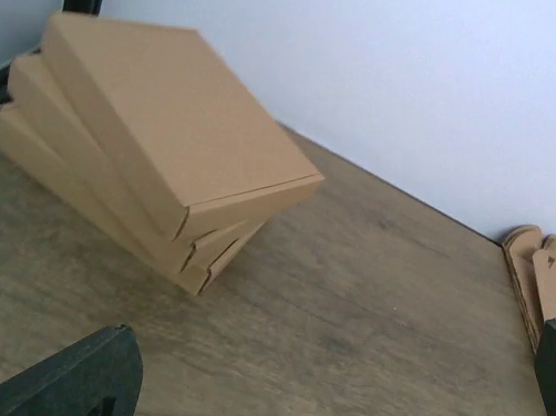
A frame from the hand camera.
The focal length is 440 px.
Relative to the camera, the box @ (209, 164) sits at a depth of 29 cm.
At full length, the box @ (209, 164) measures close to 21 cm.
